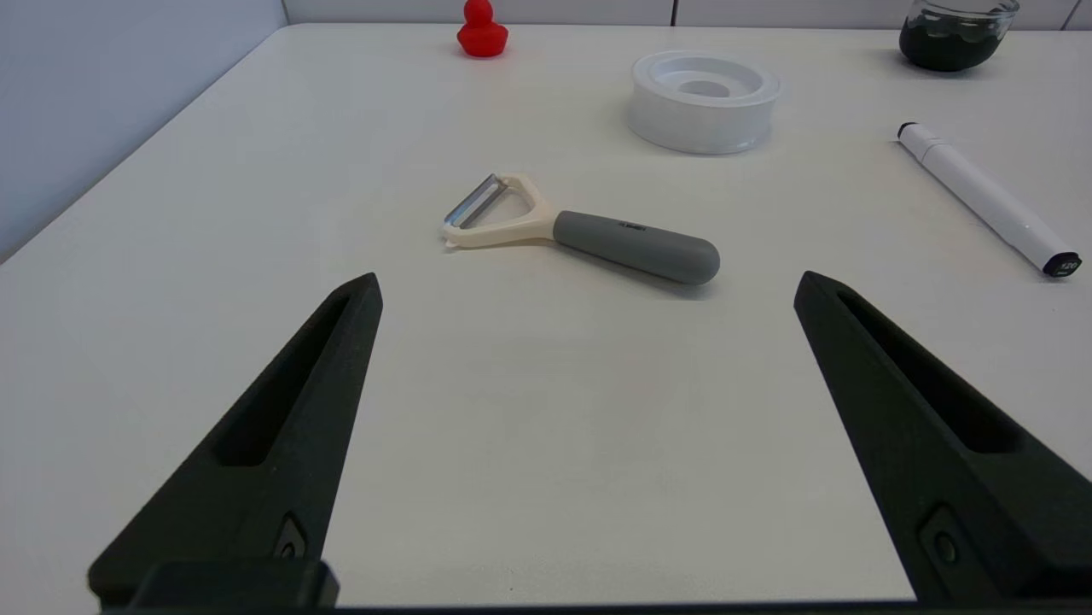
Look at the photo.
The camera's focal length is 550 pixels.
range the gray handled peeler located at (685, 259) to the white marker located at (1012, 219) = 19.1 cm
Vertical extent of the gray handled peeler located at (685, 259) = 2.0 cm
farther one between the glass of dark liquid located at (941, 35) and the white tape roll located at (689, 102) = The glass of dark liquid
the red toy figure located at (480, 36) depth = 49.1 cm
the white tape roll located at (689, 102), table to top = 3.6 cm
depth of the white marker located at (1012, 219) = 29.6 cm
